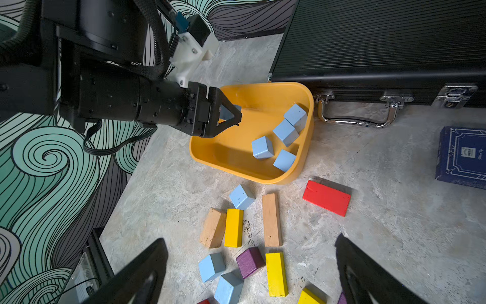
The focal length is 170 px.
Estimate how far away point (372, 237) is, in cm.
21.9
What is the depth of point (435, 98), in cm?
20.9
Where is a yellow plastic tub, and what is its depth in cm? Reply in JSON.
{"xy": [265, 100], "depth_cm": 34.6}
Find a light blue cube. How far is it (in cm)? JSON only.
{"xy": [230, 284], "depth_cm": 25.9}
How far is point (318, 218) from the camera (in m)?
0.26
